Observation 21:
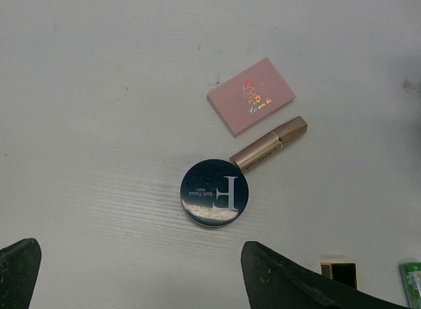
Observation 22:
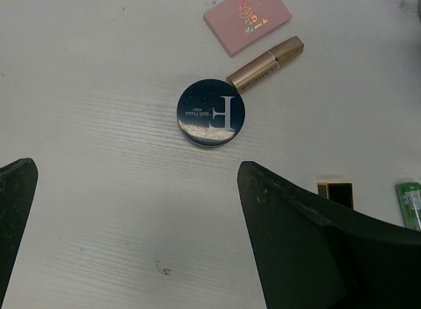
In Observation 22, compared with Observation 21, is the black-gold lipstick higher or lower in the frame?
Higher.
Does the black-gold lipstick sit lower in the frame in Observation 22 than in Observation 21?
No.
